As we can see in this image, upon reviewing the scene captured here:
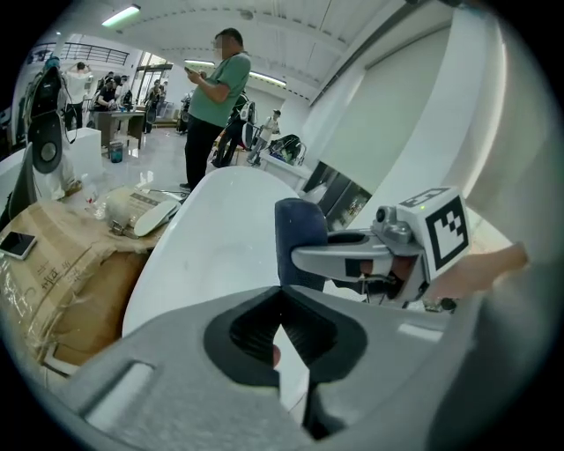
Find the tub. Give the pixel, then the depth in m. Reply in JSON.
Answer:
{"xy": [211, 243], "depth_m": 0.870}

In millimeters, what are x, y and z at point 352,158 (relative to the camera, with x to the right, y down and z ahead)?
(569, -519, 931)

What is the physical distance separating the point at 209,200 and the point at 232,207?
0.713ft

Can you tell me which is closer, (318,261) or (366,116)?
(318,261)

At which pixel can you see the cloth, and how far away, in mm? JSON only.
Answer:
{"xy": [300, 237], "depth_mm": 146}

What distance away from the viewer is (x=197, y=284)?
67.0 centimetres

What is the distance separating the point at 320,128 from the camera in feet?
5.220

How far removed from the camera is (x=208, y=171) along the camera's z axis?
7.130 ft

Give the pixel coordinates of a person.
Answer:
[217,89]

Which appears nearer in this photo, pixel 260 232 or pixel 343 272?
pixel 343 272

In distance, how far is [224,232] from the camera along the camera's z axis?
37.26 inches

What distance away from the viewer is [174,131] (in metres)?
3.152

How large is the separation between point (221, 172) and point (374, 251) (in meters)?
0.956

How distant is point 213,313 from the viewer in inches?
2.36

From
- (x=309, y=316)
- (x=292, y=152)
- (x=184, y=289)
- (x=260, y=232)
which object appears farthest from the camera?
(x=292, y=152)

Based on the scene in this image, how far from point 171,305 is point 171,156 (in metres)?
2.811

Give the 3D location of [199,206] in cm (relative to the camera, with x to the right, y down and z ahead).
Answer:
(-43.5, -9.1, 63.9)

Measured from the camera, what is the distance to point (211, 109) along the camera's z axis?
75.3cm

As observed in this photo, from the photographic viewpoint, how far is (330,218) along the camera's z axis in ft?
4.153

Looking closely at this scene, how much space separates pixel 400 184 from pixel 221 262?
103.6cm
